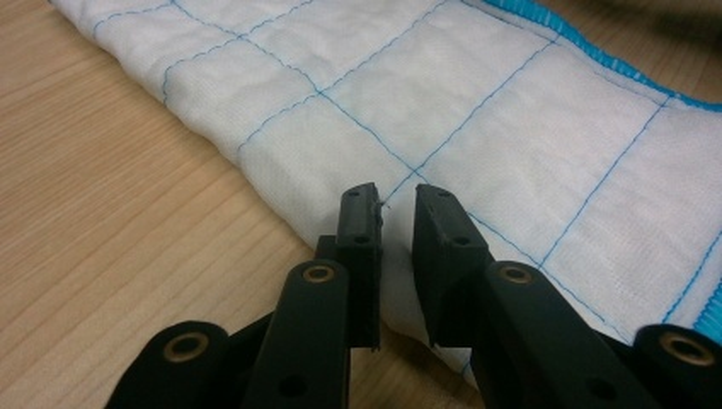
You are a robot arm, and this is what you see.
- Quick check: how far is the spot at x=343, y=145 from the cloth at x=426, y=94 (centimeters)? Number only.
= 4.3
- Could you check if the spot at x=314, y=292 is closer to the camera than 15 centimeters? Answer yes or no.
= yes
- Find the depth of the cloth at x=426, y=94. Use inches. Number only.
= 5.7
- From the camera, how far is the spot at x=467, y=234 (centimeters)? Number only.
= 7.5
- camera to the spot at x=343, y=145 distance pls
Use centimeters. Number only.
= 12.8
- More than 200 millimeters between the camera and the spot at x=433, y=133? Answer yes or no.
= no
